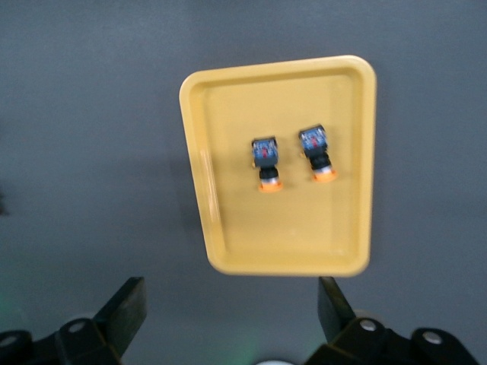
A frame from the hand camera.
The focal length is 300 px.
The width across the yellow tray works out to 26.5 centimeters.
